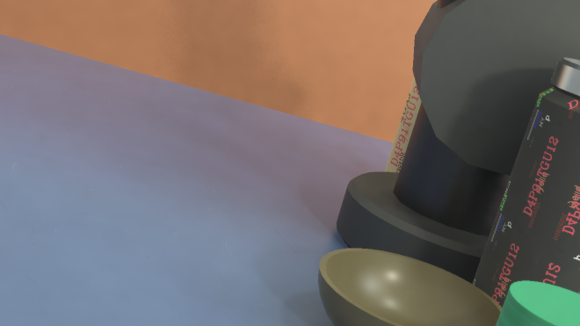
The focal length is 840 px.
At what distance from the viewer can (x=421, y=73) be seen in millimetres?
474

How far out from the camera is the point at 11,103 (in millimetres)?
638

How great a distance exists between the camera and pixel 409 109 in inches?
26.38

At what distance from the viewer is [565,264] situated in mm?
399

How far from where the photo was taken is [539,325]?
0.198 metres

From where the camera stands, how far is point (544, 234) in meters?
0.403

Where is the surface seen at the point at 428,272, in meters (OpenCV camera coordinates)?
(0.072, 0.057, 0.444)

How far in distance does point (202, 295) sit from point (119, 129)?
0.887 ft

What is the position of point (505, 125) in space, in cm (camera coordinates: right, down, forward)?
(12.1, -2.1, 47.6)

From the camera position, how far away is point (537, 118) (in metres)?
0.415

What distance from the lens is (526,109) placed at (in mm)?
472

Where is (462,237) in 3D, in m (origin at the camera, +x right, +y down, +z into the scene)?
(0.101, 0.044, 0.497)

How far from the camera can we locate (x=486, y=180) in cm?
50.2
